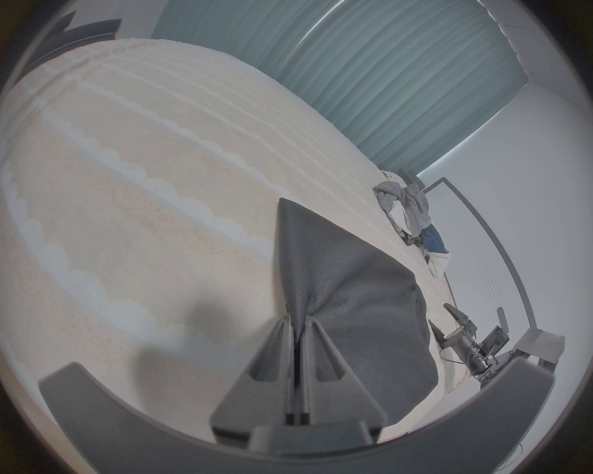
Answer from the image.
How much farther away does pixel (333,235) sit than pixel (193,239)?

7cm

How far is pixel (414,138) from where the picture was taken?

117cm

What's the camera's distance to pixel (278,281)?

11cm

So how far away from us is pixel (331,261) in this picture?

14cm

